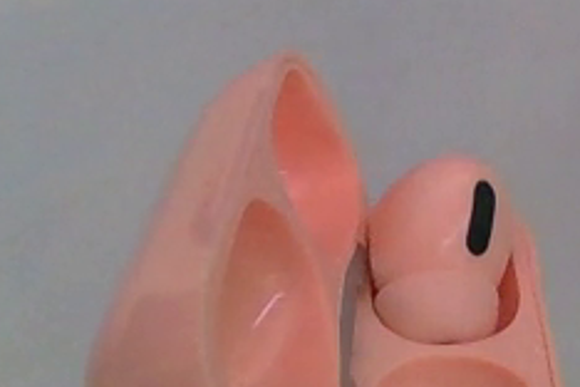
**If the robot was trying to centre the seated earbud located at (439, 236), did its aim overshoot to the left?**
Yes

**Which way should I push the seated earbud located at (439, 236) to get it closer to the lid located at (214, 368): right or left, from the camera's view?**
Left

